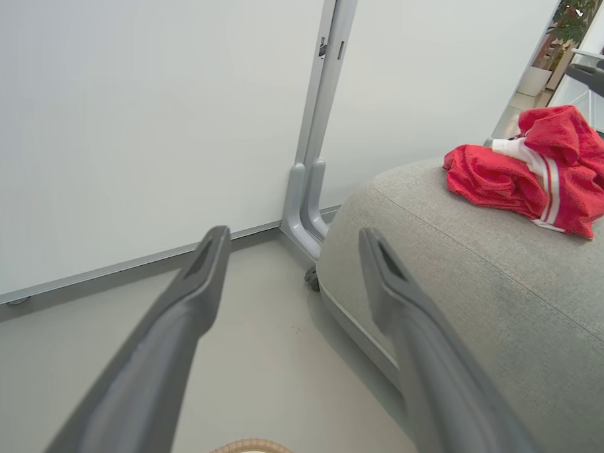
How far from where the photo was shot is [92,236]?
0.558 meters

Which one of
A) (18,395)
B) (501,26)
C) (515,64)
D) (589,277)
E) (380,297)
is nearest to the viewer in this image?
(380,297)

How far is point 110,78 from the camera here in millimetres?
457

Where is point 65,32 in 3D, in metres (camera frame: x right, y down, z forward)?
(-0.307, -0.254, 0.399)

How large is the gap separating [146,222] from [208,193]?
13.5 centimetres

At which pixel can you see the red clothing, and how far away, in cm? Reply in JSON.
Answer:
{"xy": [536, 170], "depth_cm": 41.9}

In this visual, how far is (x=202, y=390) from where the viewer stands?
515 millimetres

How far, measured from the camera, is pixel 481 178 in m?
0.453

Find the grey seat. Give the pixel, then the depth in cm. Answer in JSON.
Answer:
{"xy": [523, 309], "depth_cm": 36.5}

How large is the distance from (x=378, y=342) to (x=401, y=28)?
0.684 m

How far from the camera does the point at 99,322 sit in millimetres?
576

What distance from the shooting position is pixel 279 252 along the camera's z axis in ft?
2.840

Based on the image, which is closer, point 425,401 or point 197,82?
point 425,401

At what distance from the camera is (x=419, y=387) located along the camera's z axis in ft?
0.223

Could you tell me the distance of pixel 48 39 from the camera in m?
0.391

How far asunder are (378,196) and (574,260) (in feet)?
0.858

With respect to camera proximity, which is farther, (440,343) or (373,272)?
(373,272)

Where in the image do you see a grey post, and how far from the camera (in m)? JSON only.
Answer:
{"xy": [318, 144], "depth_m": 0.787}

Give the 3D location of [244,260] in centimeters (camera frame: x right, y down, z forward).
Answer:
(-14.6, 8.8, 81.0)

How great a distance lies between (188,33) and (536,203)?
1.842 ft
